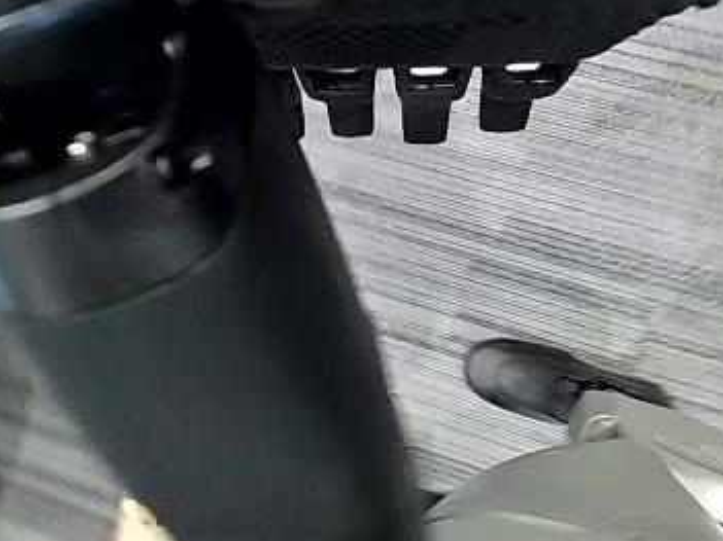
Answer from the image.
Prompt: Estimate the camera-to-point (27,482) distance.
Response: Roughly 73.5 cm.

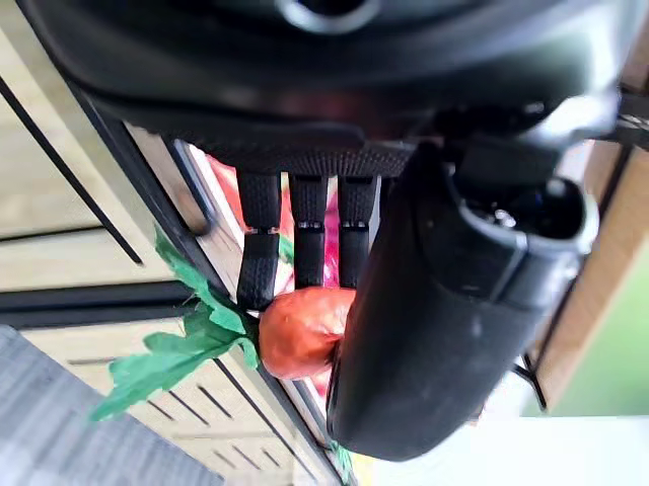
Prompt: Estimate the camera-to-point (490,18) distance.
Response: Roughly 3.8 cm.

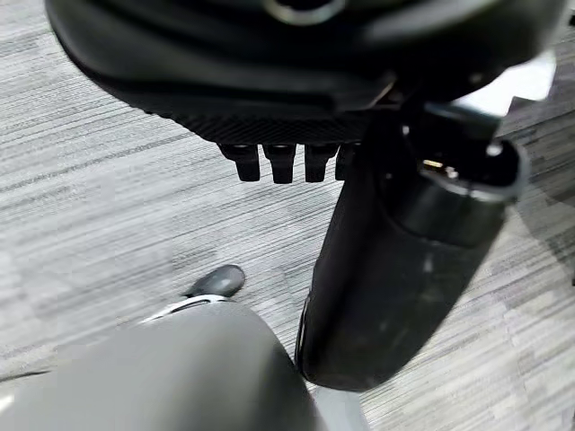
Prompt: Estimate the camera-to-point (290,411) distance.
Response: Roughly 8.3 cm.

